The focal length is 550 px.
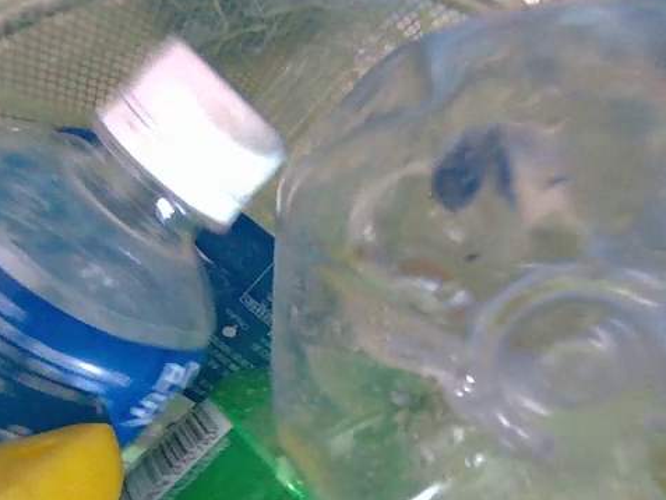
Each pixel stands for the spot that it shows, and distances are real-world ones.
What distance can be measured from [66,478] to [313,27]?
0.16 metres

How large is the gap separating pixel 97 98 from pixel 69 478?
158 mm

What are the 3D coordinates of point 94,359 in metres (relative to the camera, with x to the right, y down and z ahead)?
(-0.038, 0.017, 0.090)

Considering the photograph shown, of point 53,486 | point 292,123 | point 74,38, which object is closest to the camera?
point 53,486

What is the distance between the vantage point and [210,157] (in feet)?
0.31

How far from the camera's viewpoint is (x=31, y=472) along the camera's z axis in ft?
0.25

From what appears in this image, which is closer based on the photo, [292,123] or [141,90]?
[141,90]

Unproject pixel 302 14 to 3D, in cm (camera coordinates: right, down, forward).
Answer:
(-1.0, -7.9, 18.6)

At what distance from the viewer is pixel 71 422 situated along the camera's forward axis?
0.09 meters

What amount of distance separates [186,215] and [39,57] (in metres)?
0.13

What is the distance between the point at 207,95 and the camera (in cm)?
9.3

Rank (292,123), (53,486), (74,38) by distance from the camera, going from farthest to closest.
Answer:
(292,123), (74,38), (53,486)

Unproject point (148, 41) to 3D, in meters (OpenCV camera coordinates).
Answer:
(-0.064, -0.073, 0.196)

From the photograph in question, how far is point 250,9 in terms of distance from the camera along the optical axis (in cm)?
18.8

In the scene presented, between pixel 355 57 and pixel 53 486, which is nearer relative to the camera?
pixel 53 486

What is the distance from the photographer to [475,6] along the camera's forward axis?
0.529ft

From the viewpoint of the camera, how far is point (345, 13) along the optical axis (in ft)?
0.59

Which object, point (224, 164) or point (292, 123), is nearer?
point (224, 164)

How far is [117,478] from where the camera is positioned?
0.319 ft

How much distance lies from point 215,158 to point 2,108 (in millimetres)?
134

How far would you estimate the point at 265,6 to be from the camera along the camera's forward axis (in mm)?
186
